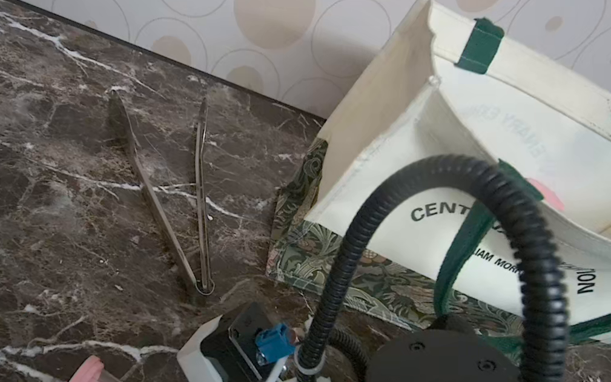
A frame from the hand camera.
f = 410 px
Pixel (106, 17) sits 53.4 cm from the camera.
Along the camera's viewing axis, pixel (35, 250) is 31.1 cm out.
The depth of pixel (299, 296) is 41.3 cm.
From the camera's viewpoint, the farther of pixel (224, 368) and pixel (270, 254) is pixel (270, 254).
Looking at pixel (338, 149) and pixel (518, 249), what sits nearer the lens is pixel (518, 249).
